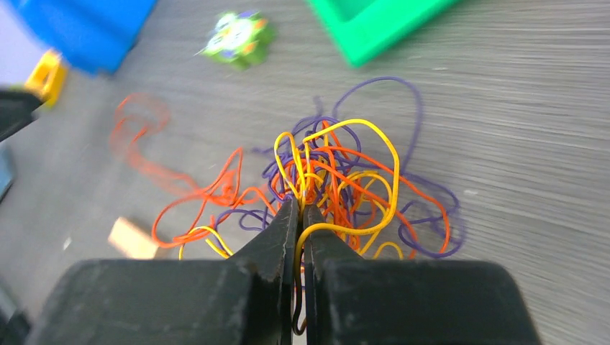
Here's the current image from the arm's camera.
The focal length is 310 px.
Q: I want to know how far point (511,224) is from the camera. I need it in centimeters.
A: 17.8 centimeters
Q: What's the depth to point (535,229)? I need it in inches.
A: 6.8 inches
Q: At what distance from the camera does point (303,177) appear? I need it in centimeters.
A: 14.5 centimeters
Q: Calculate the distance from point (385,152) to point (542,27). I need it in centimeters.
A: 12.4 centimeters
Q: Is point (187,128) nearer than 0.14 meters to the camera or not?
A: no
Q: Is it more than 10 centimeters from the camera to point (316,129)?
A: yes
